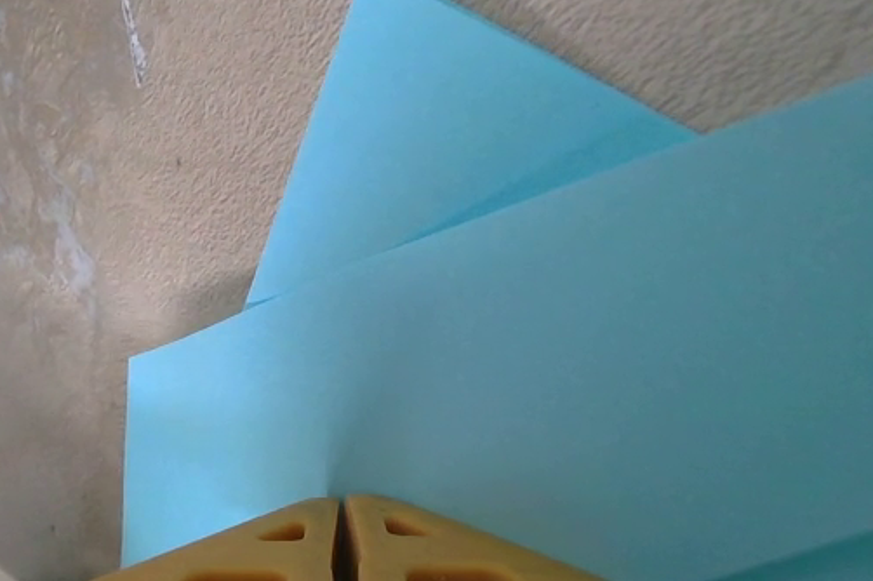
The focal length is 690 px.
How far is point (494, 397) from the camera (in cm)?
7.1
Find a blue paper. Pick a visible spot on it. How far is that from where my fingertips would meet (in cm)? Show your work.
Where the fingertips would meet: at (354, 524), depth ≈ 9.4 cm
Blue paper: at (679, 320), depth ≈ 5.8 cm
Forward = object depth − fingertip depth = 5.8 − 9.4 = -3.6 cm
Right of the fingertips ≈ 2.7 cm
Down from the fingertips ≈ -3.0 cm
Total distance = √(forward² + right² + down²) = √((-3.6)² + 2.7² + (-3.0)²) = 5.4 cm
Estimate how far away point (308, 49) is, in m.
0.077
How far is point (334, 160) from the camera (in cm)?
7.8
